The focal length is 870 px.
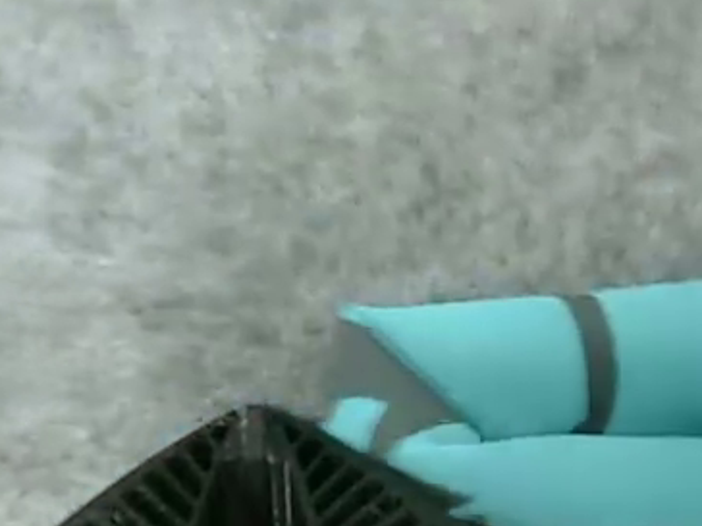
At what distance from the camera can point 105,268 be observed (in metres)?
0.113

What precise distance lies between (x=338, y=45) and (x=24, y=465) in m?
0.069

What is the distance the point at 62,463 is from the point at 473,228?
6.4cm

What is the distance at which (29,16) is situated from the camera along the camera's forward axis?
10.7 cm

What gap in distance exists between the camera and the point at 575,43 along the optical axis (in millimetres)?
118

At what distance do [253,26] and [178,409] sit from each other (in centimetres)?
5.1

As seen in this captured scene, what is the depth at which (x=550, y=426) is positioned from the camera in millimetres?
120

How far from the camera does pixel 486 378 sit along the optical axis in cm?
11.8

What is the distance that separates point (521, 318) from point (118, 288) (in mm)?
53

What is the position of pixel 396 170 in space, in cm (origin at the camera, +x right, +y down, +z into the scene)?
(0.6, -1.2, 11.7)

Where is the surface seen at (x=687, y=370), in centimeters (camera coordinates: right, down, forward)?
(4.5, 1.5, 12.1)

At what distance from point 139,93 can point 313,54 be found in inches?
0.89

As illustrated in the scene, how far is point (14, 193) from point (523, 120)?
67mm

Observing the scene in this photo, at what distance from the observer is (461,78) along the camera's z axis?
116mm

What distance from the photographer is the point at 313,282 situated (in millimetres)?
117

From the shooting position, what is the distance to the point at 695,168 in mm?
123

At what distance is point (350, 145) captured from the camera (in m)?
0.115

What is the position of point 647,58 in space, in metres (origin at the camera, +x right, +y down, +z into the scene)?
(0.039, -0.027, 0.120)
